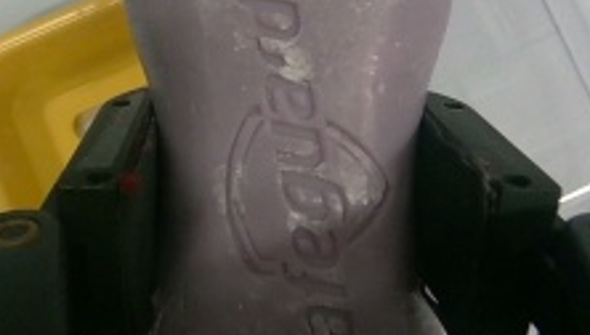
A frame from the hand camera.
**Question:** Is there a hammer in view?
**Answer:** No, there is no hammer in view.

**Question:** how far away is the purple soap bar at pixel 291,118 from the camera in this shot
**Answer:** Approximately 0.081 m.

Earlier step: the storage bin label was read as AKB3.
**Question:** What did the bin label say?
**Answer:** The bin label said AKB3.

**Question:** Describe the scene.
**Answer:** A pale purple bar with raised lettering and a shield-like outline sits between two black gripper fingers. A yellow container is behind it on the left, and a pale, clear-looking surface is on the right.

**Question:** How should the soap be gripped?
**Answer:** Gently but firmly, by its sides.

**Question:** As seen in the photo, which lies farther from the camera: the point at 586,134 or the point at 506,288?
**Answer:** The point at 586,134.

